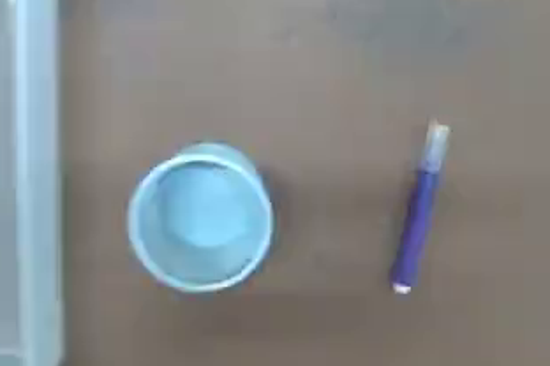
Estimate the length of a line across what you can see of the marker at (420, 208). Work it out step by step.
Actual size ~ 13.1 cm
Edge pixels: (401, 292), (440, 124)
Size in the image = sqrt((440 - 401)**2 + (292 - 124)**2) = 172 px
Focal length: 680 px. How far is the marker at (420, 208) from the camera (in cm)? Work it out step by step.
Depth = focal length * actual size / size in the image = 680 * 13.1 / 172 = 51.8 cm
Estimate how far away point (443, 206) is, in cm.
52.5
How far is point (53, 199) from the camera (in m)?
0.506
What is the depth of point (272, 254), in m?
0.535
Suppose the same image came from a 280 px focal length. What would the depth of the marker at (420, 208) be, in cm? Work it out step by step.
Depth = focal length * actual size / size in the image = 280 * 13.1 / 172 = 21.3 cm
